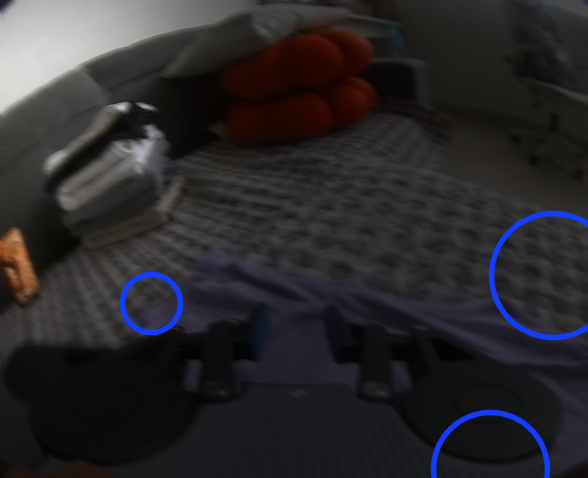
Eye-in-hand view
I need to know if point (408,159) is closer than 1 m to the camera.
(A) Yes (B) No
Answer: A
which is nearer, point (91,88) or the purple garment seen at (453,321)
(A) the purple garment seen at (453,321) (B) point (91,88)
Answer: A
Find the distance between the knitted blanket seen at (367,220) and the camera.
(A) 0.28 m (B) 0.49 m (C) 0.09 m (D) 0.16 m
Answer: A
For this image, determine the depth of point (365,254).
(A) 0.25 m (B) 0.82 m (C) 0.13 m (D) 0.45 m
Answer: A
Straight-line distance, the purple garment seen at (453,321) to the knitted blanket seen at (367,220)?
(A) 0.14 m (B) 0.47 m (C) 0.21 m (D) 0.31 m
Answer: A
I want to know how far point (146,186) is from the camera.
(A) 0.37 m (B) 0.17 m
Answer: A
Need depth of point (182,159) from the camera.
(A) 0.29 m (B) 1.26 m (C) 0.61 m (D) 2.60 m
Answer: C
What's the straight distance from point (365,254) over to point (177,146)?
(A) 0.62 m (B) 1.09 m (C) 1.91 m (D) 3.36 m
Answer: A
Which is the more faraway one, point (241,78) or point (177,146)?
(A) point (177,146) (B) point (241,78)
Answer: A
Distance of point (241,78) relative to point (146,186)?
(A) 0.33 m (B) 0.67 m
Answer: A
